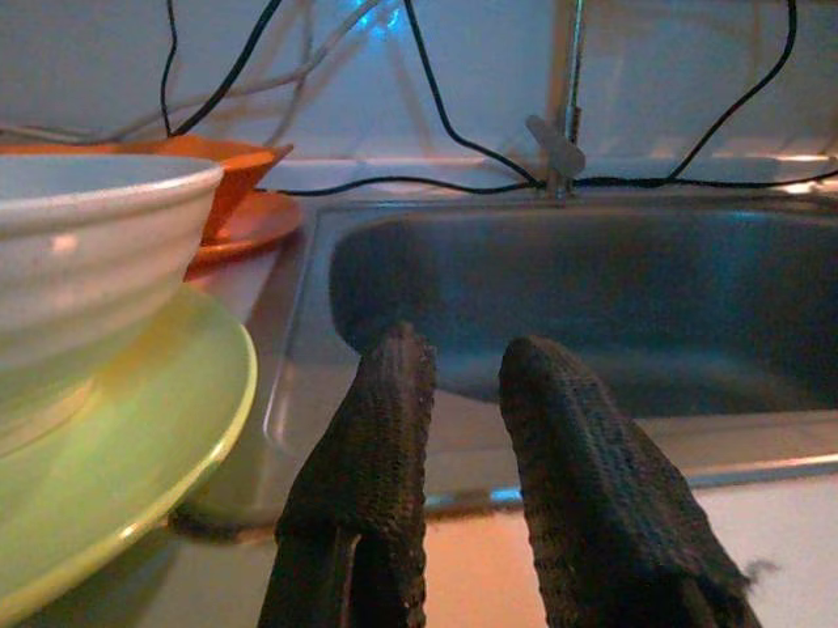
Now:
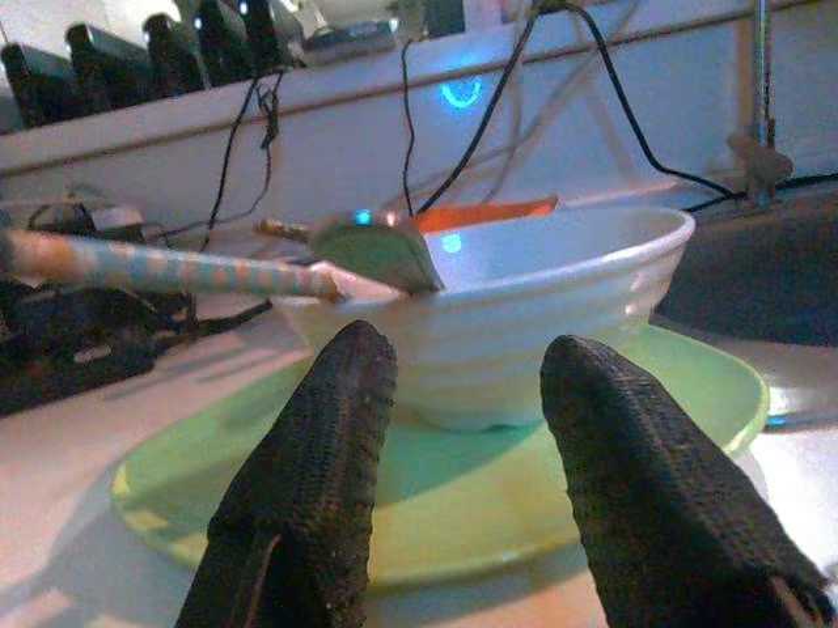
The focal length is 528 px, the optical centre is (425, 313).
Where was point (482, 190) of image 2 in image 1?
[260, 128]
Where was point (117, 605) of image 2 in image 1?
out of view
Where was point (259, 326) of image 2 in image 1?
out of view
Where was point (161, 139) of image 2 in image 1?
out of view
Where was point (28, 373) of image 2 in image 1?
out of view
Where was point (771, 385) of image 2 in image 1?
hidden
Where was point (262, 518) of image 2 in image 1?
on the gripper
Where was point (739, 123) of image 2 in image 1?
[546, 104]
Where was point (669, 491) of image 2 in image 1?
on the gripper
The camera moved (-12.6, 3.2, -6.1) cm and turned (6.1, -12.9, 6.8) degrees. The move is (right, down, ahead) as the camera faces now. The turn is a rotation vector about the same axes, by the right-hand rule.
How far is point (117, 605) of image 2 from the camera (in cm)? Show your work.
Same point in image 1: out of view, so can't triangulate
Depth by eye ≈ 15.0 cm
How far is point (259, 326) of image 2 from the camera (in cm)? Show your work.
Same point in image 1: out of view, so can't triangulate
Depth by eye ≈ 44.0 cm
